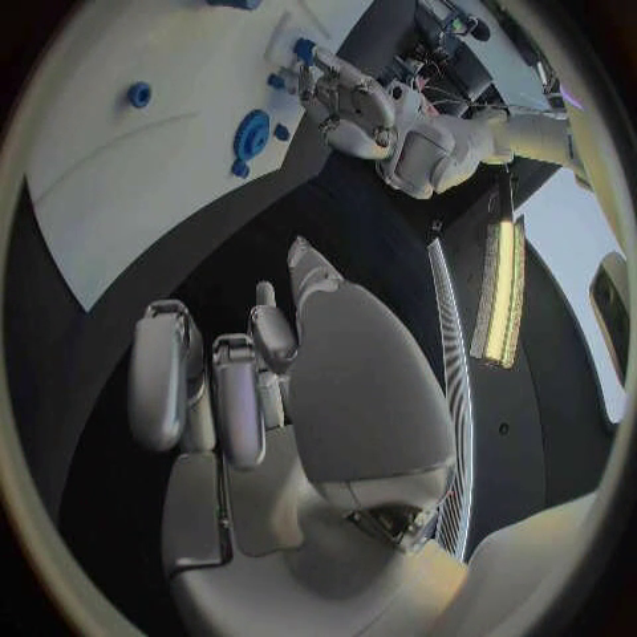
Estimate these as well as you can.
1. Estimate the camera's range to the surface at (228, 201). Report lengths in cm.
Depth: 26.9 cm.
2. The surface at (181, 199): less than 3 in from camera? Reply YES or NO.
NO
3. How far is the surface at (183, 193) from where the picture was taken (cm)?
It's 15.4 cm away.
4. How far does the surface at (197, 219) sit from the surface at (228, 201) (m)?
Straight line: 0.074 m.
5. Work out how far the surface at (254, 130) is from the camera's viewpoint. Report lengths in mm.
About 173 mm.
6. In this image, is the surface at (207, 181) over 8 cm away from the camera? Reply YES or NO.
YES
